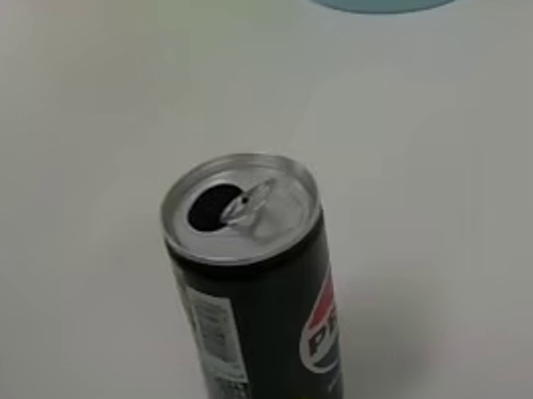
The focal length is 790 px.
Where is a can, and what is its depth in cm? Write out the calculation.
Pixel: (250, 256)
Edge pixels: (187, 317), (331, 293)
Apparent span = sqrt((331 - 187)^2 + (317 - 293)^2) = 146 px
True span ≈ 4.7 cm
Distance from the camera = focal length * true span / apparent span = 790 * 4.7 / 146 = 25.4 cm
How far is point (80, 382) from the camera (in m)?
0.324
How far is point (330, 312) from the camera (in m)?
0.265
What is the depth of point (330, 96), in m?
0.483
